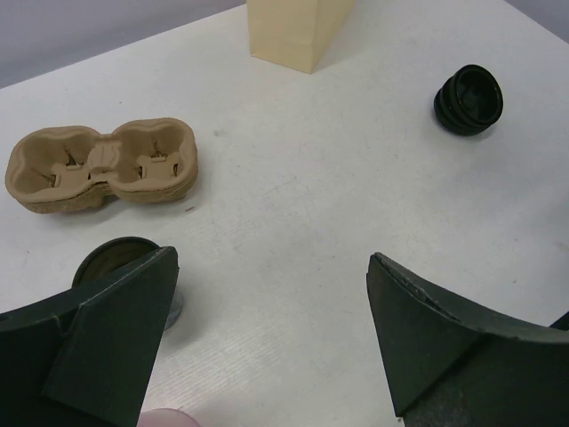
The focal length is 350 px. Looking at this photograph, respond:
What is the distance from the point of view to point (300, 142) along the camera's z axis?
50.4cm

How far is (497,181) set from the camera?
47.6 cm

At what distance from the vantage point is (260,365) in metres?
0.37

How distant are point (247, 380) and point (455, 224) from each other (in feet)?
1.04

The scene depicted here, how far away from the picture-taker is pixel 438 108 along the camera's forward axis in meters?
0.50

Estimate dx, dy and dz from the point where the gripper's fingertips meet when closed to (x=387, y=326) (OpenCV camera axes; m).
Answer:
(0.041, 0.020, -0.030)

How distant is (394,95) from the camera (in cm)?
54.6

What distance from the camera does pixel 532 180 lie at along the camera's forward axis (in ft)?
1.56

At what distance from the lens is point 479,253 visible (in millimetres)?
428

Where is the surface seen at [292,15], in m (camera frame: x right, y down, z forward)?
(0.013, -0.287, 0.493)

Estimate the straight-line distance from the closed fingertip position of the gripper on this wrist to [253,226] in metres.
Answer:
0.30

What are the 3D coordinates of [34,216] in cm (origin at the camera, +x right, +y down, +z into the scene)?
(-32.1, -0.1, 44.6)

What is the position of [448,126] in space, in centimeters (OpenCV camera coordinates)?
(24.0, -13.1, 50.2)

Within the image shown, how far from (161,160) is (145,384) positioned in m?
0.38

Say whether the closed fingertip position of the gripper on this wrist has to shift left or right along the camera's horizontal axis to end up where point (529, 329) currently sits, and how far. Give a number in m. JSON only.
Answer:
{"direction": "right", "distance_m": 0.056}

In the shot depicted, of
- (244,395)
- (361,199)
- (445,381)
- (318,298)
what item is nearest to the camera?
(445,381)

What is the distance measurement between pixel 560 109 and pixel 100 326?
68.1 cm

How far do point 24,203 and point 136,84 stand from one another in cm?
26.4

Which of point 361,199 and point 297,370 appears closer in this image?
point 297,370

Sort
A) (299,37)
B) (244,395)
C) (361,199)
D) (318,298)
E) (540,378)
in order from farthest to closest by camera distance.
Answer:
1. (299,37)
2. (361,199)
3. (318,298)
4. (244,395)
5. (540,378)

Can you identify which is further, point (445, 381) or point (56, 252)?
point (56, 252)

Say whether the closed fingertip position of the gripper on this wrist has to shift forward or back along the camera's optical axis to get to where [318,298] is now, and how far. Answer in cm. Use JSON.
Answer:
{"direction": "forward", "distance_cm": 25.4}

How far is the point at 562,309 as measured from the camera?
1.310 ft

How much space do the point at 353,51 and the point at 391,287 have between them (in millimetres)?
573

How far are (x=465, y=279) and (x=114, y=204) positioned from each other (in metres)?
0.45

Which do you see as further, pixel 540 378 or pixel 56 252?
pixel 56 252

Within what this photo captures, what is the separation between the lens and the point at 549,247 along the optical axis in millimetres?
432
